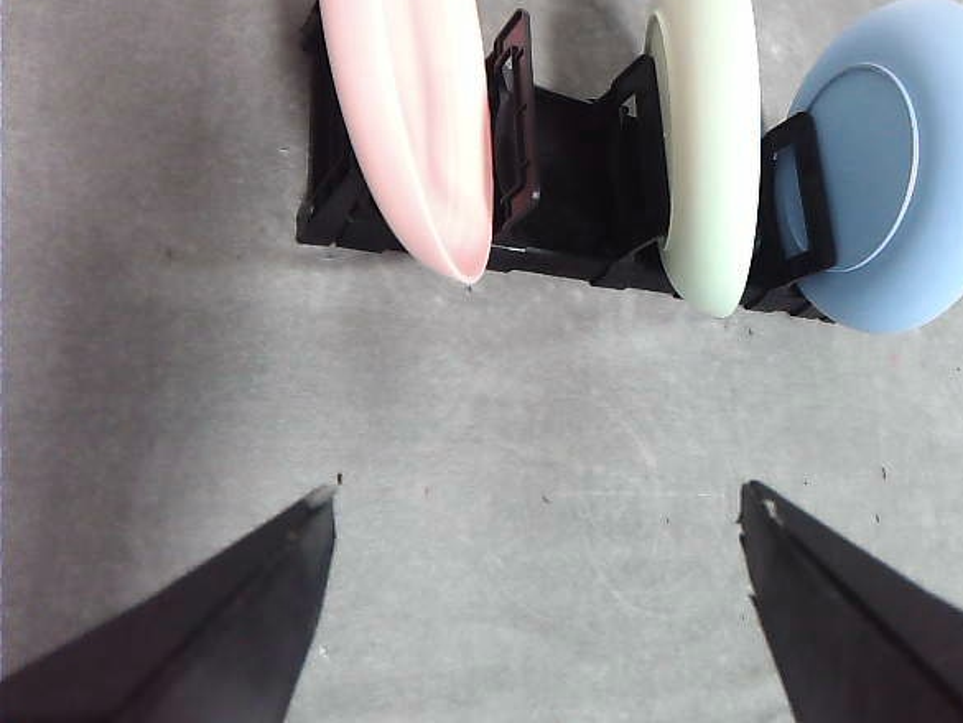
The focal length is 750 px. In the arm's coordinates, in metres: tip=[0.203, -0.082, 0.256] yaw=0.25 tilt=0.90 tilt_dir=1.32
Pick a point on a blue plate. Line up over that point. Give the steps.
Blue plate: pixel (912, 97)
Where the gripper would land: (250, 594)
Gap right in the image ~ 0.261 m
Gap up in the image ~ 0.240 m
Image right, in the arm's axes = (cos(yaw), sin(yaw)) = (cos(0.25), sin(0.25)) = (0.969, 0.247)
Image up, in the arm's axes = (-sin(yaw), cos(yaw)) = (-0.247, 0.969)
Move = gap right * image right + gap up * image up = 0.261 * (0.969, 0.247) + 0.240 * (-0.247, 0.969) = (0.194, 0.297) m
Goal = tip + move = (0.203, -0.082) + (0.194, 0.297) = (0.397, 0.215) m
Length of the move = sqrt(0.194**2 + 0.297**2) = 0.355 m
Lined up before moving (within 0.02 m)? 0.355 >= 0.02, so no
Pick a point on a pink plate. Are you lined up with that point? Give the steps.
Pink plate: pixel (422, 63)
Where the gripper would land: (250, 594)
Gap right in the image ~ 0.027 m
Gap up in the image ~ 0.223 m
Image right, in the arm's axes = (cos(yaw), sin(yaw)) = (cos(0.25), sin(0.25)) = (0.969, 0.247)
Image up, in the arm's axes = (-sin(yaw), cos(yaw)) = (-0.247, 0.969)
Move = gap right * image right + gap up * image up = 0.027 * (0.969, 0.247) + 0.223 * (-0.247, 0.969) = (-0.029, 0.223) m
Goal = tip + move = (0.203, -0.082) + (-0.029, 0.223) = (0.174, 0.141) m
Length of the move = sqrt((-0.029)**2 + 0.223**2) = 0.225 m
Lined up (within 0.02 m)? 0.225 >= 0.02, so no
